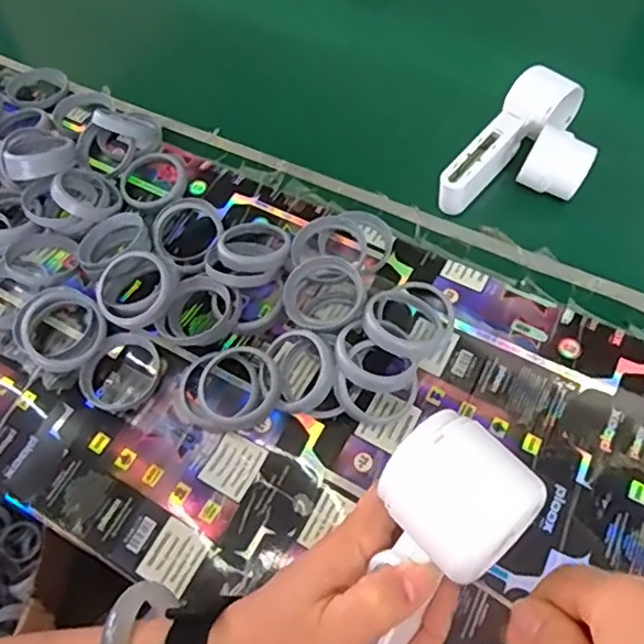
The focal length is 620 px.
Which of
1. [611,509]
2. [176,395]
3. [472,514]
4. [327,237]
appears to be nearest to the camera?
[472,514]

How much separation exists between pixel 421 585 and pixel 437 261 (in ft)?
0.919

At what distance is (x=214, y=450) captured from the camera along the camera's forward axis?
440 millimetres

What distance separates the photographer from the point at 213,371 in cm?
46.1

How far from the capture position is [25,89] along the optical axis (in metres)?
0.634

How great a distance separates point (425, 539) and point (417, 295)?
243 millimetres

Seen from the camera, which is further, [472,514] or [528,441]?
[528,441]

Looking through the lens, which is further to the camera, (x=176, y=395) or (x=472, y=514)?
(x=176, y=395)

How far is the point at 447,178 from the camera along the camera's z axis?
512mm

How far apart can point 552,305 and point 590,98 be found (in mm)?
1070

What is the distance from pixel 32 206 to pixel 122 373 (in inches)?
7.43

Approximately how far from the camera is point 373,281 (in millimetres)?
494

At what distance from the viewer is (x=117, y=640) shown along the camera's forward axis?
1.032 ft

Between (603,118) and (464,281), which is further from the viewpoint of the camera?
(603,118)

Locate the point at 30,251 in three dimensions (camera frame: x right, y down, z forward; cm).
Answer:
(-25.2, -6.1, 52.9)

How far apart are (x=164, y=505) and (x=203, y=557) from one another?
0.043 m

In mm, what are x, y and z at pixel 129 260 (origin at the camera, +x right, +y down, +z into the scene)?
(-154, -50, 491)

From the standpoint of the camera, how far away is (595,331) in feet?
1.520

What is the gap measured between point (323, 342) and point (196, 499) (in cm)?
13.6

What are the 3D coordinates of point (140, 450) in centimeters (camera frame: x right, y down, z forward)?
(-12.8, 9.0, 44.1)

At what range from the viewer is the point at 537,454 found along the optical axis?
0.430 metres

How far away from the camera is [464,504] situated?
26.0cm

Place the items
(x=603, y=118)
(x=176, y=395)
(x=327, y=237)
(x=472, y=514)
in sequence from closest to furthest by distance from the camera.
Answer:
(x=472, y=514)
(x=176, y=395)
(x=327, y=237)
(x=603, y=118)
